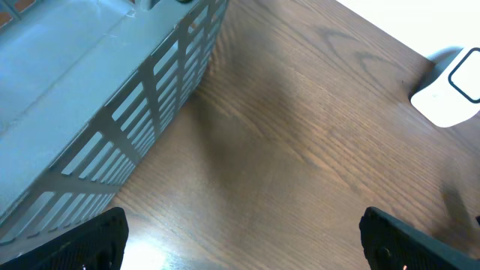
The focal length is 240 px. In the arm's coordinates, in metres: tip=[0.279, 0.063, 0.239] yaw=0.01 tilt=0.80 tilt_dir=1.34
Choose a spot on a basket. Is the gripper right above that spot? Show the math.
Basket: at (79, 137)
Going straight down, the gripper lands at: (196, 216)
Error right in the picture ≈ -0.072 m
Error up in the picture ≈ 0.036 m
Picture right, in the arm's axes = (cos(yaw), sin(yaw)) = (cos(0.01), sin(0.01)) = (1.000, 0.010)
Picture up, in the arm's axes = (-sin(yaw), cos(yaw)) = (-0.010, 1.000)
Move = error right · picture right + error up · picture up = -0.072 · (1.000, 0.010) + 0.036 · (-0.010, 1.000) = (-0.072, 0.035) m
Target = tip + move = (0.279, 0.063) + (-0.072, 0.035) = (0.207, 0.098) m
Length of the move = √((-0.072)² + 0.035²) = 0.080 m
Lined up (within 0.02 m)? 0.080 ≥ 0.02, so no
